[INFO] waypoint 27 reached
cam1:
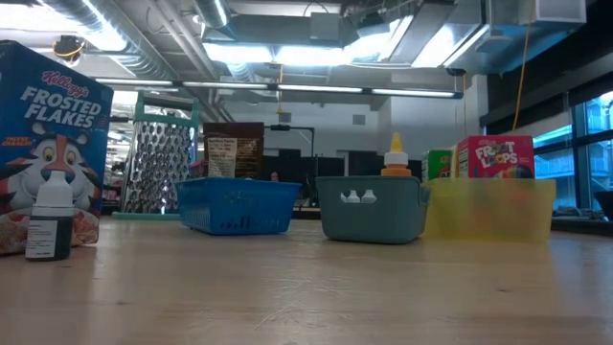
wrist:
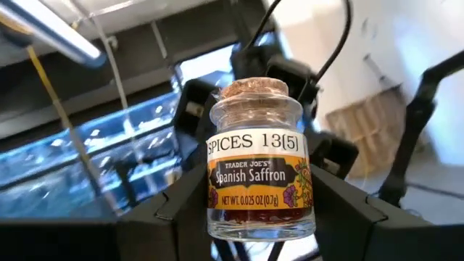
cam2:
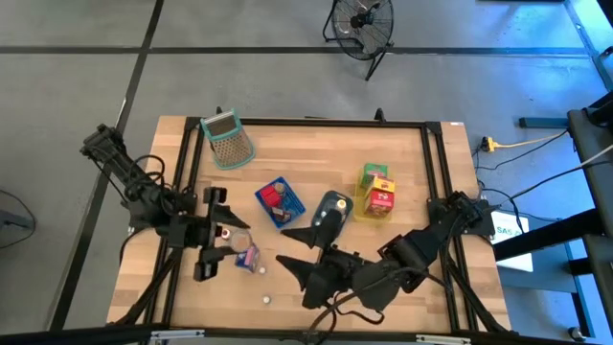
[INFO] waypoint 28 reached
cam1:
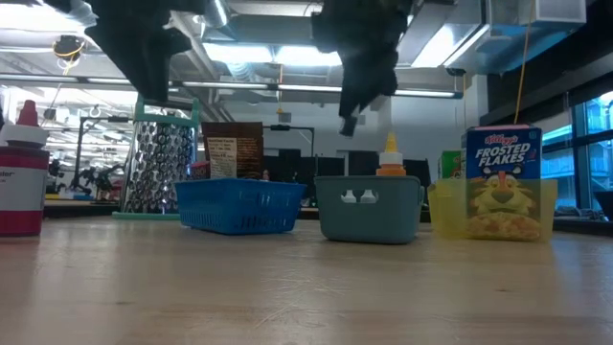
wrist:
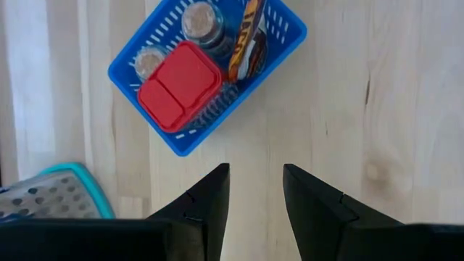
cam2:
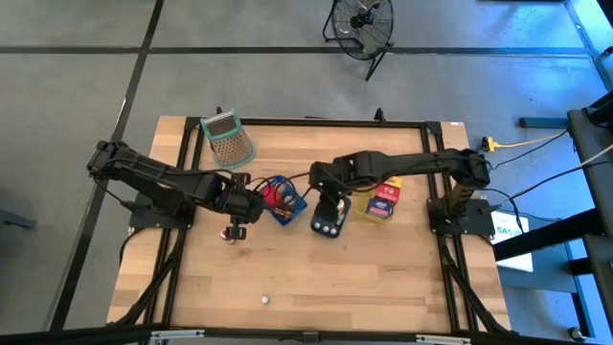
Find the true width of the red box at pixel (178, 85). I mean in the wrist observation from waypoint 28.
0.064 metres or so.

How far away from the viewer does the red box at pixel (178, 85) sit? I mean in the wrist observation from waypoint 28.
The red box at pixel (178, 85) sits about 0.178 metres away.

